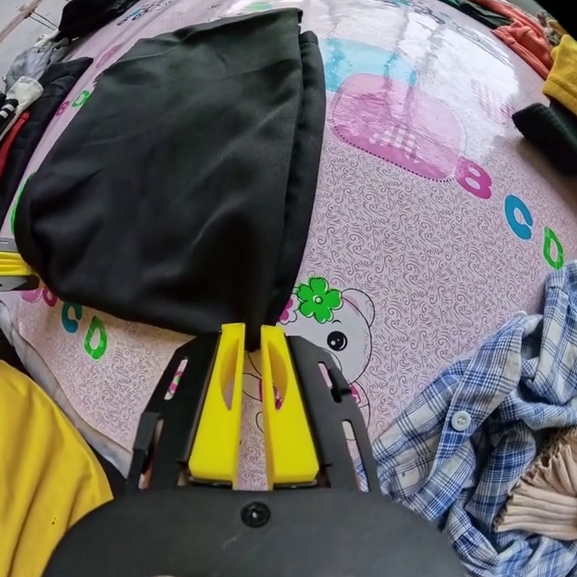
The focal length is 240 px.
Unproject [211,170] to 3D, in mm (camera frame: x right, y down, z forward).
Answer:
(-56, -92, 171)

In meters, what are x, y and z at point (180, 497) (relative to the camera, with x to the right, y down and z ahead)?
(-0.022, 0.046, 0.036)

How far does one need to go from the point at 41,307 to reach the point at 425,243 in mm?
393

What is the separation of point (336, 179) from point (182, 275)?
0.13 meters

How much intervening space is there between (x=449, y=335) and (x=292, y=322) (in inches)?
4.54

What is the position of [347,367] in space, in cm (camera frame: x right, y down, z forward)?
(4.1, 5.2, 15.7)

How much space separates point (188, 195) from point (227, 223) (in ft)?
0.16

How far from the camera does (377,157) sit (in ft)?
0.57

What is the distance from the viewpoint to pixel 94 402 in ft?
0.52

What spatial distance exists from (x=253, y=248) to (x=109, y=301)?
0.419ft

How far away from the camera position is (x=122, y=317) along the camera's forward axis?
0.17 metres

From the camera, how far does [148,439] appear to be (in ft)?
0.18

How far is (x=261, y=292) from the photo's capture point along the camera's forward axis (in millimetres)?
157

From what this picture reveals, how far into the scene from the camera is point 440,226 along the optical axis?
0.16 m

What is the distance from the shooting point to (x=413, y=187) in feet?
0.56

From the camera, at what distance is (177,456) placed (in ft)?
0.17

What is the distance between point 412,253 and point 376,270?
30mm

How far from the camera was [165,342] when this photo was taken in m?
0.17
